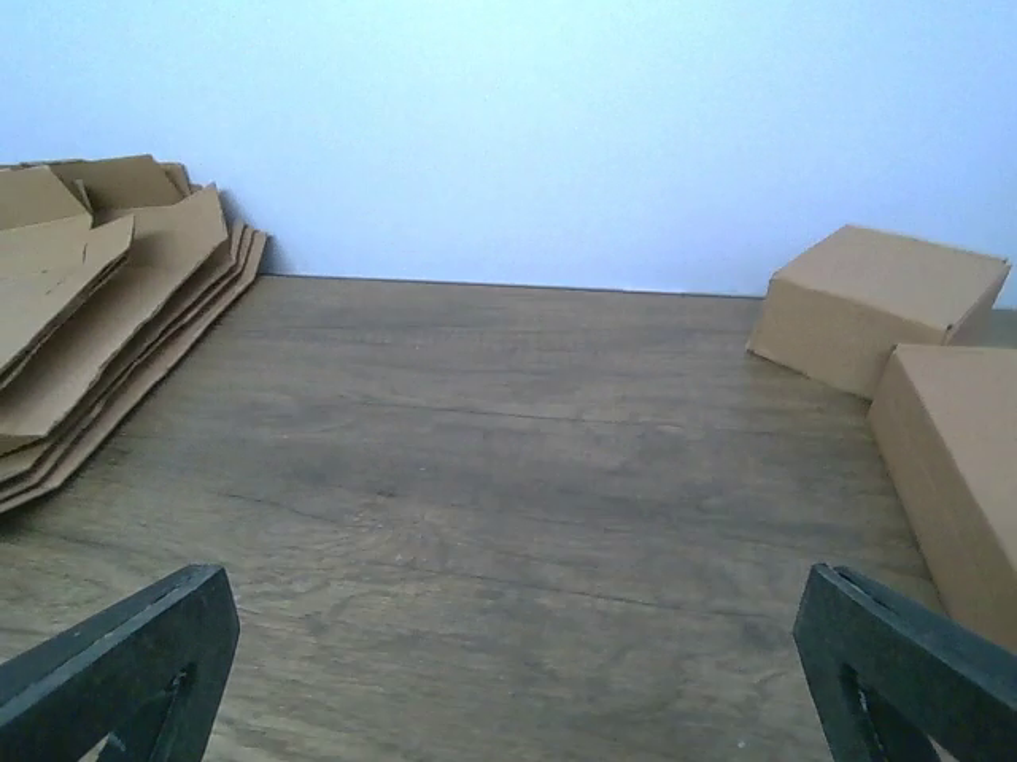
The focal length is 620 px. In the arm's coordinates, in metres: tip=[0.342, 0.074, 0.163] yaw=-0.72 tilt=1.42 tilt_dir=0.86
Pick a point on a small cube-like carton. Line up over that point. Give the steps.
Small cube-like carton: at (866, 292)
Going straight down, the gripper lands: below the image
Error right in the image ≈ 0.200 m
Error up in the image ≈ 0.269 m
Image right, in the arm's axes = (cos(yaw), sin(yaw)) = (cos(-0.72), sin(-0.72)) = (0.752, -0.659)
Image up, in the arm's axes = (-sin(yaw), cos(yaw)) = (0.659, 0.752)
Move = error right · image right + error up · image up = 0.200 · (0.752, -0.659) + 0.269 · (0.659, 0.752) = (0.328, 0.070) m
Target = tip + move = (0.342, 0.074) + (0.328, 0.070) = (0.670, 0.144) m
Length of the move = √(0.328² + 0.070²) = 0.335 m
Lined up before the move (within 0.02 m)? 0.335 ≥ 0.02, so no
